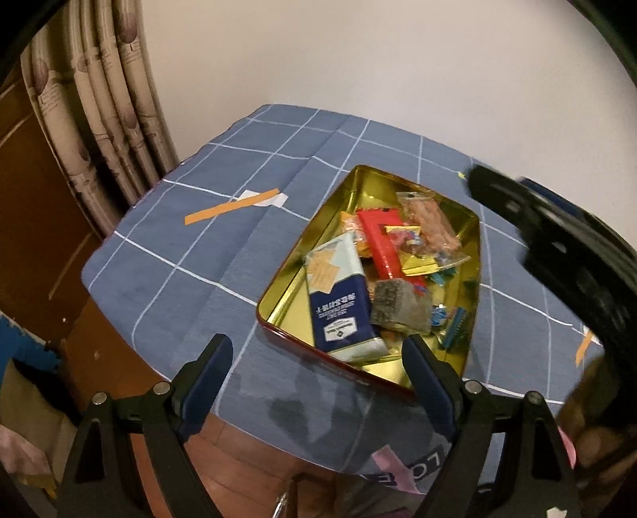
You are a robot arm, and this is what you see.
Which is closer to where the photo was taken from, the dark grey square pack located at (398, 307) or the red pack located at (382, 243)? dark grey square pack
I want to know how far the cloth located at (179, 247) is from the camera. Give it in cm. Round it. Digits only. 27
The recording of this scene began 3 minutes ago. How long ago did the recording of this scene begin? The recording began 3 minutes ago.
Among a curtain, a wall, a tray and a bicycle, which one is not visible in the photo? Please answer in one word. Bicycle
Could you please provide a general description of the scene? A shiny gold tray holding assorted packaged items rests on a table covered with a blue cloth patterned with white lines. Black gripper parts extend into the view from the bottom and the right. A patterned curtain hangs at the upper left beside a plain, light-coloured wall.
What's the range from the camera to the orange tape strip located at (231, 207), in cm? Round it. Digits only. 31
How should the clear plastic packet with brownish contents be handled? It should be grasped gently so that the plastic does not tear and the contents are not crushed.
